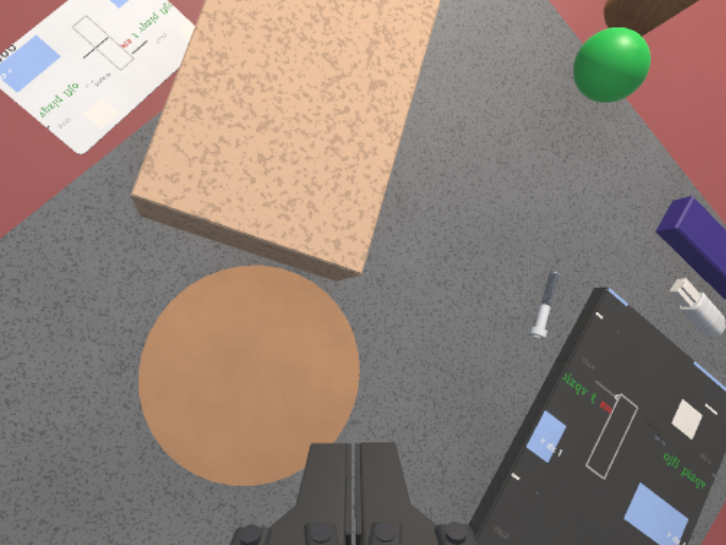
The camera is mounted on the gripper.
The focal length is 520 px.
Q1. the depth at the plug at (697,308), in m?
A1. Estimated at 0.328m.

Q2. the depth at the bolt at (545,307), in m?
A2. Estimated at 0.299m.

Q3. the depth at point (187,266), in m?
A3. Estimated at 0.246m.

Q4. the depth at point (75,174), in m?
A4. Estimated at 0.237m.

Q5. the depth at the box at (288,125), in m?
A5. Estimated at 0.223m.

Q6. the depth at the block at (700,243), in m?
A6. Estimated at 0.329m.

